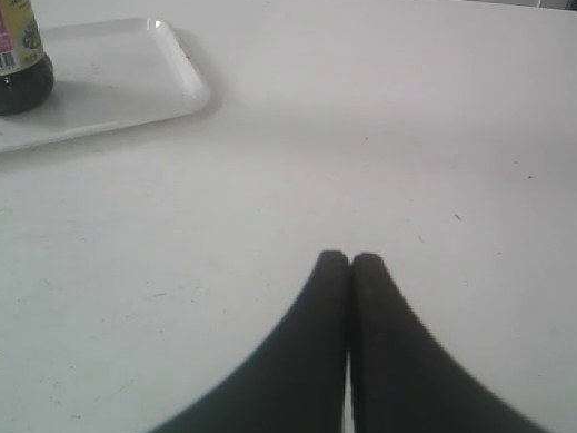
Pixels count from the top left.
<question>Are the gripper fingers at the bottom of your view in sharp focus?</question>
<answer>No, they look blurry and out of focus.</answer>
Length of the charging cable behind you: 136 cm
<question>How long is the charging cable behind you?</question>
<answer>136 cm</answer>
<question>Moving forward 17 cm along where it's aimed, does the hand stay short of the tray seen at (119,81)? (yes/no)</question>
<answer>yes</answer>
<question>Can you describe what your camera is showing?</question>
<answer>A scuffed white tabletop with a white tray in the upper left holding a dark bottle with a yellowish label, and dark gripper fingers reaching in from the bottom.</answer>
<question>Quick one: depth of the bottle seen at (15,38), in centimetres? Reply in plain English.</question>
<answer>39.2 cm or so.</answer>
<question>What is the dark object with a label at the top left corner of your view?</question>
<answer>It looks like a bottle of dark liquid, only its lower part visible.</answer>
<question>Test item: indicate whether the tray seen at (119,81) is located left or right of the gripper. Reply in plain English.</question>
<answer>Left, I think.</answer>
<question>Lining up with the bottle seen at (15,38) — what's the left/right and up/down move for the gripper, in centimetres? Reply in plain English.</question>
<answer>Correction is 23.3 cm to the left and 0.8 cm up.</answer>
